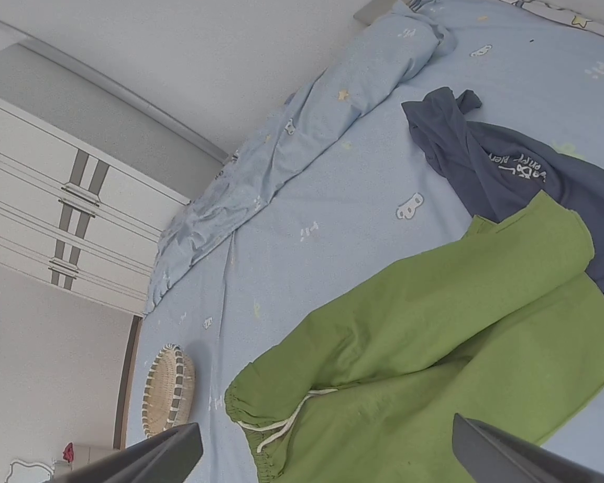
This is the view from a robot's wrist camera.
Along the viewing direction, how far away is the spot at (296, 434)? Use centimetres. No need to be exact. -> 32
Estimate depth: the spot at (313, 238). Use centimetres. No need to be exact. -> 55
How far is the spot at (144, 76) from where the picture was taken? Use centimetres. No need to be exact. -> 137
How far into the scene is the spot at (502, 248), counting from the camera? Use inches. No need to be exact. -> 8
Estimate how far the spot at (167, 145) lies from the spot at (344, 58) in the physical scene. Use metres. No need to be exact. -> 1.22
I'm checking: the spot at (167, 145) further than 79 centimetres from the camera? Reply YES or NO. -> YES
